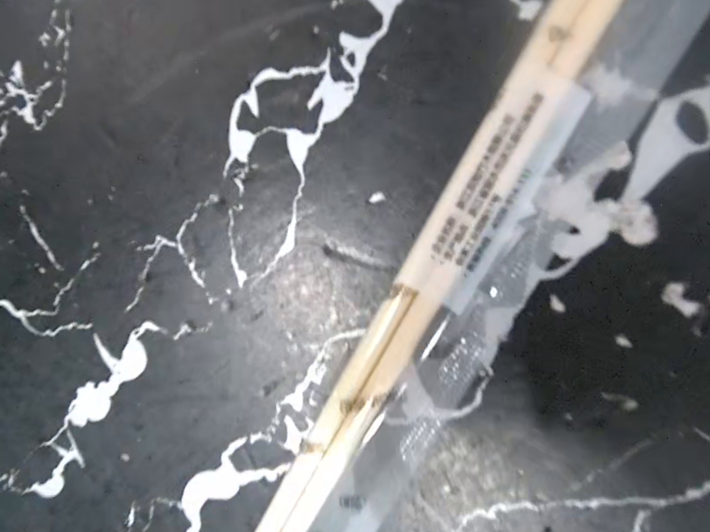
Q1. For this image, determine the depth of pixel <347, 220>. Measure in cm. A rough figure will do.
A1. 12

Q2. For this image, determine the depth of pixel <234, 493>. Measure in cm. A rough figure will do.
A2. 14

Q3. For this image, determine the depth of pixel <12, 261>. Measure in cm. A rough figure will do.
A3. 14

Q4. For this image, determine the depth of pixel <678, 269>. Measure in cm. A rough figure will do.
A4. 10

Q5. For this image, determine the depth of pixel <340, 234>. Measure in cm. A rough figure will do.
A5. 12

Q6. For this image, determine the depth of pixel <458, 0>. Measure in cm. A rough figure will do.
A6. 10

